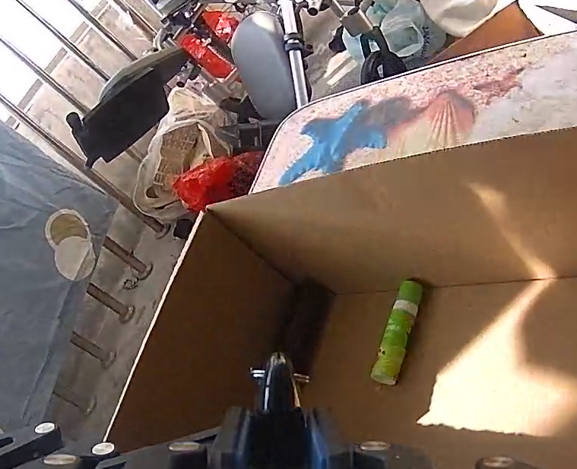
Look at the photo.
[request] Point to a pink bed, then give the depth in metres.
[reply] I'd need a view that shows the pink bed, and this one doesn't.
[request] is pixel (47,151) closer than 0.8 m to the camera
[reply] No.
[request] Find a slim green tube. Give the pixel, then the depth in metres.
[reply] (395,331), 0.343 m
